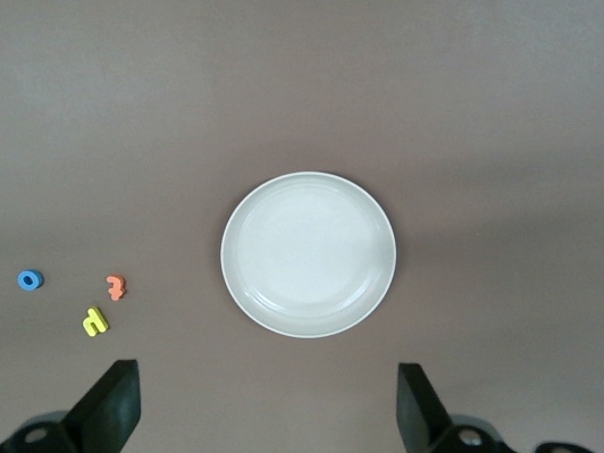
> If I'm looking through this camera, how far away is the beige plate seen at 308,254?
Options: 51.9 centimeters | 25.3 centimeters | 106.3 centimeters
51.9 centimeters
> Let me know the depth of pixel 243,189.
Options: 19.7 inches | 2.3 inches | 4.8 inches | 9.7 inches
19.7 inches
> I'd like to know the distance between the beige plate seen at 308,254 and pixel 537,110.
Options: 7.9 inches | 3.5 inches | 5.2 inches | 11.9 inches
11.9 inches
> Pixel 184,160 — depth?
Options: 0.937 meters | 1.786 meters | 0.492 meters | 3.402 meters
0.492 meters
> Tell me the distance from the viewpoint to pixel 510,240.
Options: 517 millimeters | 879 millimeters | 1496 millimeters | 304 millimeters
517 millimeters
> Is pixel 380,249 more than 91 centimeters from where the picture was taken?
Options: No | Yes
No
